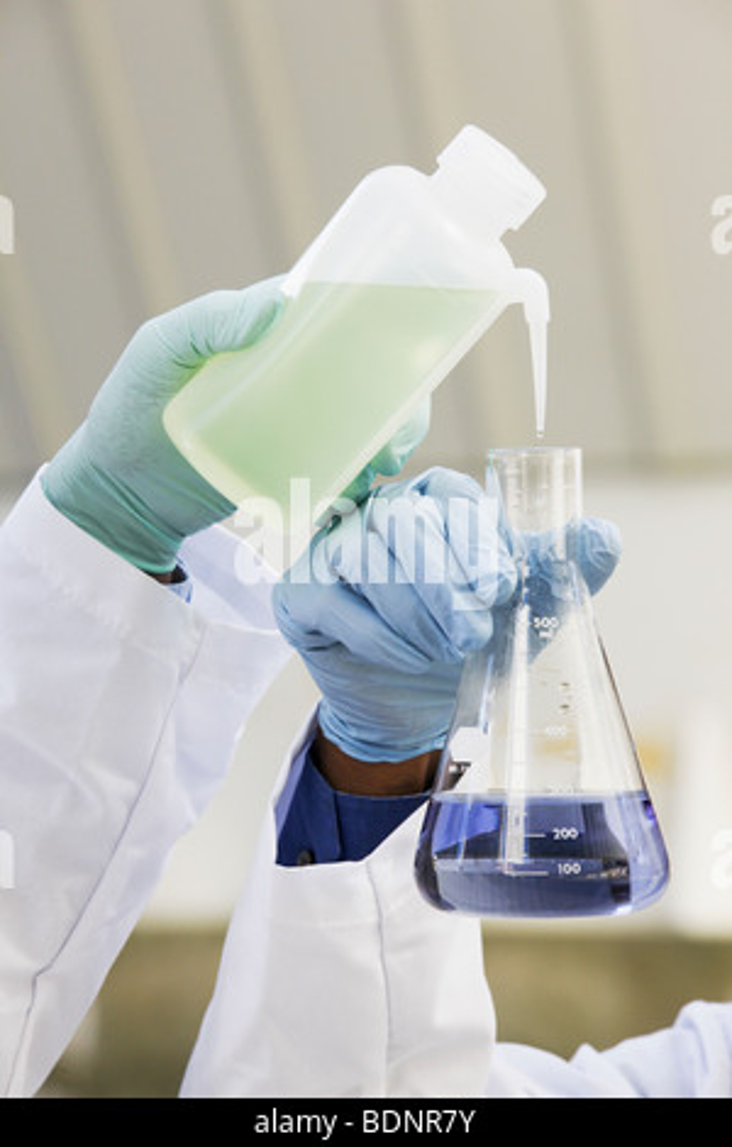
Operator: Work out how long the white bottle cap is.
Robot: I'd guess 3.9 centimeters.
Operator: Looking at this picture, how long is the erlenmeyer flask?
Robot: That's around 17.8 centimeters.
Operator: How long is the plastic bottle in reality?
Robot: 16.2 centimeters or so.
